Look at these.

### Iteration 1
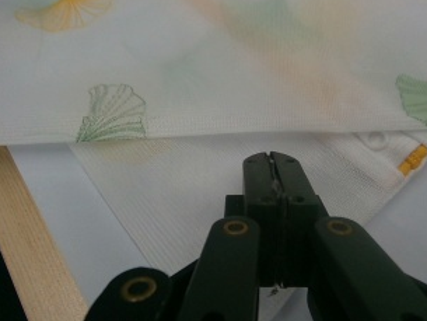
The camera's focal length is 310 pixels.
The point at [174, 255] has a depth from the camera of twelve centimetres.
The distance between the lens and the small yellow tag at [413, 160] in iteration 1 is ten centimetres.
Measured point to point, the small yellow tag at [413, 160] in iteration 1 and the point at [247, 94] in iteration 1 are seven centimetres apart.

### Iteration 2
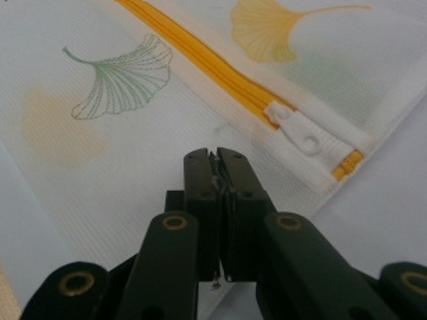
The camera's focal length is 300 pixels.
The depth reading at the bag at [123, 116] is thirteen centimetres.
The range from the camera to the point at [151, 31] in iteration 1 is sixteen centimetres.
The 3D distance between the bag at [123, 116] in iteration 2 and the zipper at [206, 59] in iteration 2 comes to five centimetres.
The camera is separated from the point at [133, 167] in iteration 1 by thirteen centimetres.
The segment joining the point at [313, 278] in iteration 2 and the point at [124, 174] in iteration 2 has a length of nine centimetres.
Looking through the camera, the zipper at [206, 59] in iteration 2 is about fourteen centimetres away.
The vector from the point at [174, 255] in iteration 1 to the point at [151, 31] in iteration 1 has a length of twelve centimetres.
